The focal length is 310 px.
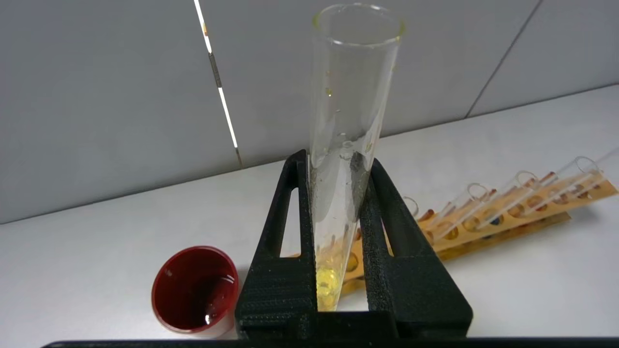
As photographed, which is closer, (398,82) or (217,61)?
(217,61)

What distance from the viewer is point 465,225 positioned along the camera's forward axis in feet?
1.134

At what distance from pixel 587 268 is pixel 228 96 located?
1.681ft

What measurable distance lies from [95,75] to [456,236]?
0.412 meters

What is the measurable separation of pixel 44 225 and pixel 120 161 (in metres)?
0.157

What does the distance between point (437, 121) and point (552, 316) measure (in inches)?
12.56

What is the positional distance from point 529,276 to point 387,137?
0.276 metres

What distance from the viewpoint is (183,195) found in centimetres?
46.4

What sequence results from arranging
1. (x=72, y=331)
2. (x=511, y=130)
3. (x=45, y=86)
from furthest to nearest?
(x=511, y=130) > (x=72, y=331) > (x=45, y=86)

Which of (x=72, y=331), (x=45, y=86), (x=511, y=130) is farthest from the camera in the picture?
(x=511, y=130)

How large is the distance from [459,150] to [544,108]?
21.2cm

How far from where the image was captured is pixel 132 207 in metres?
0.456

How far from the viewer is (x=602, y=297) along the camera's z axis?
0.384 metres

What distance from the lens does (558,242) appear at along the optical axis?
424mm

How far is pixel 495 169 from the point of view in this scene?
0.490 metres

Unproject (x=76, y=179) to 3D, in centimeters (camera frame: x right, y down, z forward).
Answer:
(-31.1, 1.0, 41.9)

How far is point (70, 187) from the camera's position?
42.9 centimetres

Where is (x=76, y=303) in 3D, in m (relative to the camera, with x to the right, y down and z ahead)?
(-0.286, 0.164, 0.384)

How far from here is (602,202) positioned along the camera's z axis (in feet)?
1.504

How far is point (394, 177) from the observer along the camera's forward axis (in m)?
0.482

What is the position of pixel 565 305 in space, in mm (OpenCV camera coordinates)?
(317, 164, 379)

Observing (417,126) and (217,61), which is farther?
(417,126)

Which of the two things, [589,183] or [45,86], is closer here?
[45,86]
